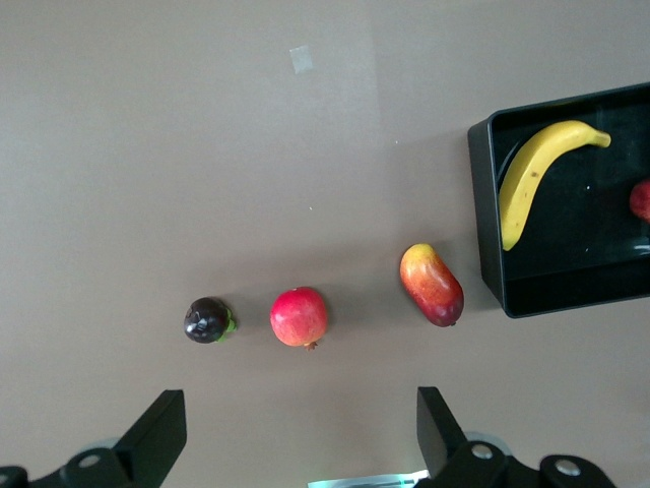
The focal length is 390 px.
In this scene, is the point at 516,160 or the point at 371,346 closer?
the point at 516,160

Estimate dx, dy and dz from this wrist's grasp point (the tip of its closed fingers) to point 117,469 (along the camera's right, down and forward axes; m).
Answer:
(-0.044, -0.006, -0.064)

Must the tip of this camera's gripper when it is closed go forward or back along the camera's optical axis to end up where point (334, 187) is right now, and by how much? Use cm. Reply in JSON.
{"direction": "forward", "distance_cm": 36.8}

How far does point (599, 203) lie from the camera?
0.532m

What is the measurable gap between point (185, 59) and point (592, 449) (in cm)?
82.9

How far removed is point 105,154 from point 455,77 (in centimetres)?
47.4

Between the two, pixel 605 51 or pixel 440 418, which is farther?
pixel 605 51

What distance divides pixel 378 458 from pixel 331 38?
0.622 m

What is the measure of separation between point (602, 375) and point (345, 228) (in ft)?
1.475

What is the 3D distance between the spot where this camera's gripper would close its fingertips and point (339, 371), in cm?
45.1

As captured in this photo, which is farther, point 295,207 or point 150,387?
point 150,387

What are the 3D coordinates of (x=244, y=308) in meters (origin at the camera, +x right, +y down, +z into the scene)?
(-0.123, 0.088, 0.576)

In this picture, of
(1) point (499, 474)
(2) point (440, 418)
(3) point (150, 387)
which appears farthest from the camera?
(3) point (150, 387)

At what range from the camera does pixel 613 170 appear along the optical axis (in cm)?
52.2

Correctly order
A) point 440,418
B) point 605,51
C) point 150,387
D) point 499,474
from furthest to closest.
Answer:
point 150,387 → point 605,51 → point 440,418 → point 499,474

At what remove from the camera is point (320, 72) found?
50.0cm

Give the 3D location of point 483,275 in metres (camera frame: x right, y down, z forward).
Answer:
(0.216, 0.037, 0.545)

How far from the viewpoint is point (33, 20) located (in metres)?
0.493

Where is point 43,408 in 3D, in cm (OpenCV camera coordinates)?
(-45.6, 25.5, 62.4)

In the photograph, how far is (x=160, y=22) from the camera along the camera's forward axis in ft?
1.609

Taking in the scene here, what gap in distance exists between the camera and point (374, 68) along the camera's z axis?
19.59 inches

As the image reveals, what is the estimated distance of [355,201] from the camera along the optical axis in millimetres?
537

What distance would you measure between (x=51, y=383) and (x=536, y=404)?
2.485 feet

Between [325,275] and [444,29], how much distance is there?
351mm

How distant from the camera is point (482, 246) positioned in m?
0.528

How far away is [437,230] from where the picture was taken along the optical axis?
0.545 metres

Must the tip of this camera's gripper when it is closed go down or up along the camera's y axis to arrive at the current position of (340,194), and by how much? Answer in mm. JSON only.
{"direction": "up", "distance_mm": 135}
